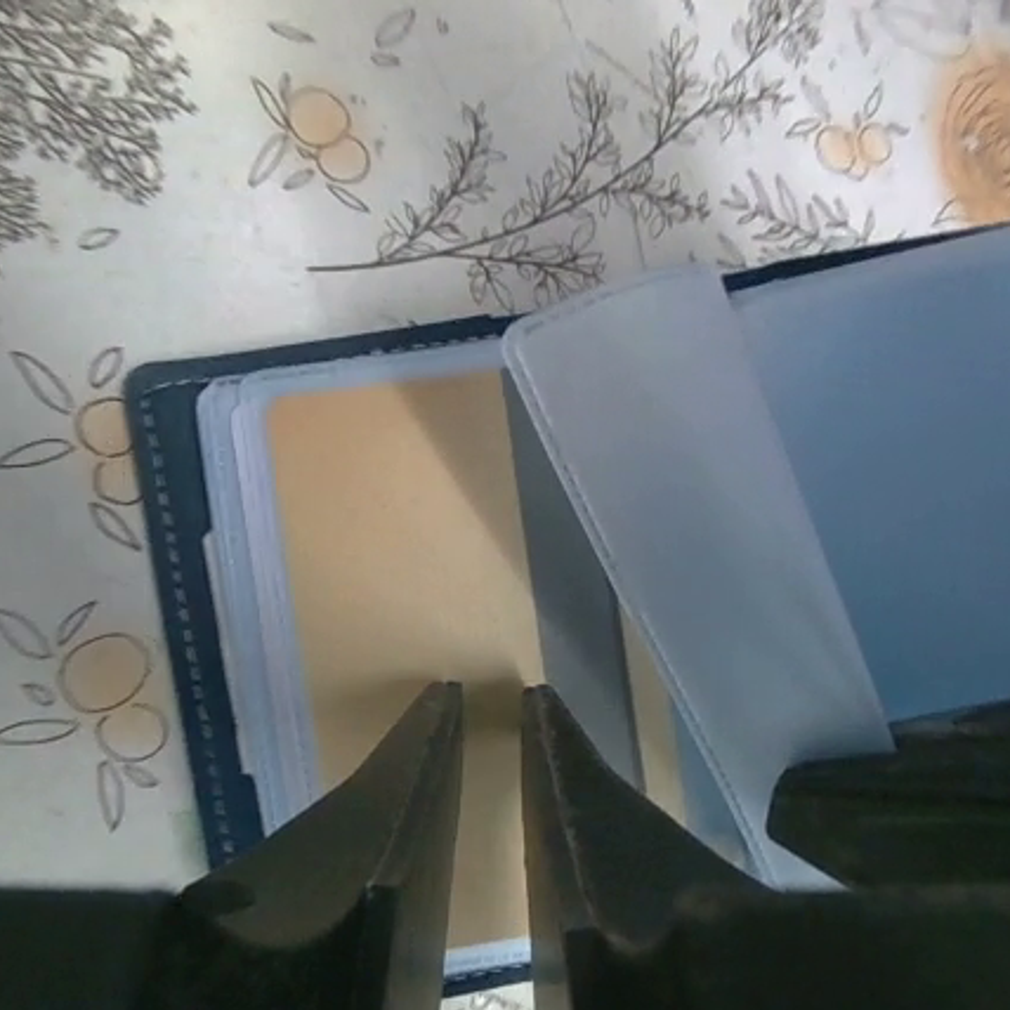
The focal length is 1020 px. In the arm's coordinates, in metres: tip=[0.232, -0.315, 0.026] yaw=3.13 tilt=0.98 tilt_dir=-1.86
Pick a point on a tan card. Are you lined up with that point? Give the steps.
Tan card: pixel (388, 543)
Where the gripper would land, going straight down: (444, 695)
Offset right in the picture ≈ -0.013 m
Offset up in the picture ≈ 0.024 m
Picture right, in the arm's axes = (cos(yaw), sin(yaw)) = (cos(3.13), sin(3.13)) = (-1.000, 0.012)
Picture up, in the arm's axes = (-sin(yaw), cos(yaw)) = (-0.012, -1.000)
Move = offset right · picture right + offset up · picture up = -0.013 · (-1.000, 0.012) + 0.024 · (-0.012, -1.000) = (0.013, -0.024) m
Goal = tip + move = (0.232, -0.315) + (0.013, -0.024) = (0.245, -0.339) m
Distance to move = √(0.013² + (-0.024)²) = 0.027 m
Lined up (within 0.02 m)? 0.027 ≥ 0.02, so no
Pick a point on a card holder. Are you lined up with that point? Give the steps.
Card holder: pixel (966, 449)
Where the gripper would land, going straight down: (444, 695)
Offset right in the picture ≈ 0.056 m
Offset up in the picture ≈ 0.036 m
Picture right, in the arm's axes = (cos(yaw), sin(yaw)) = (cos(3.13), sin(3.13)) = (-1.000, 0.012)
Picture up, in the arm's axes = (-sin(yaw), cos(yaw)) = (-0.012, -1.000)
Move = offset right · picture right + offset up · picture up = 0.056 · (-1.000, 0.012) + 0.036 · (-0.012, -1.000) = (-0.056, -0.035) m
Goal = tip + move = (0.232, -0.315) + (-0.056, -0.035) = (0.176, -0.350) m
Distance to move = √((-0.056)² + (-0.035)²) = 0.066 m
Lined up (within 0.02 m)? 0.066 ≥ 0.02, so no
